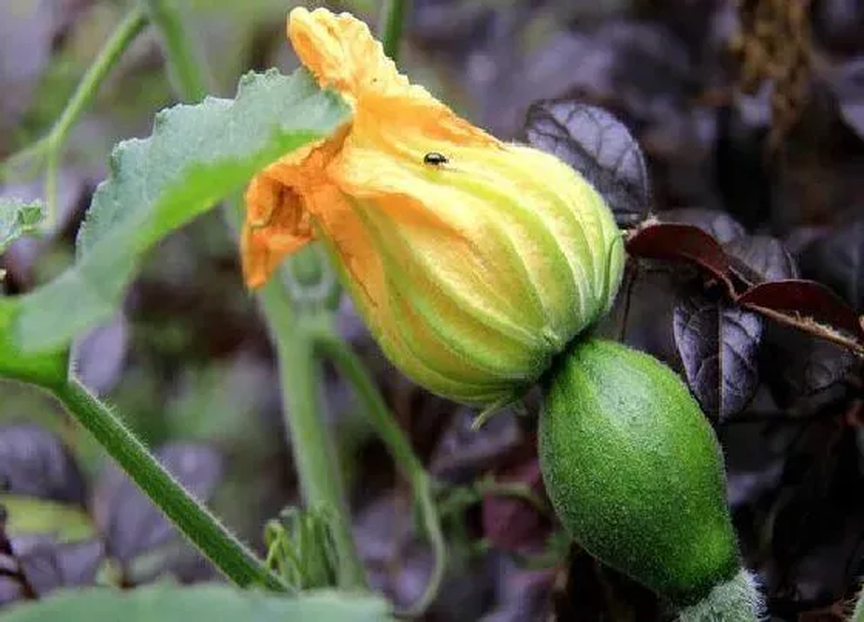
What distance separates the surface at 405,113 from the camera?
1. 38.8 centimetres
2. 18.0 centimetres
1
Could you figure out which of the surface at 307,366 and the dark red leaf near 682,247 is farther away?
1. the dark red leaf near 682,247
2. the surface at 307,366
2
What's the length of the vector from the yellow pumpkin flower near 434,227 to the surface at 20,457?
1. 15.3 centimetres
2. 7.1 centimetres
1
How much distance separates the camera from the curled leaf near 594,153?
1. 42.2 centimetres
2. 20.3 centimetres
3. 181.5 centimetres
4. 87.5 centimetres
1
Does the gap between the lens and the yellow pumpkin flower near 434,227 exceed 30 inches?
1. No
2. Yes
1
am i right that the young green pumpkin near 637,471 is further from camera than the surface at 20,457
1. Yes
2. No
2
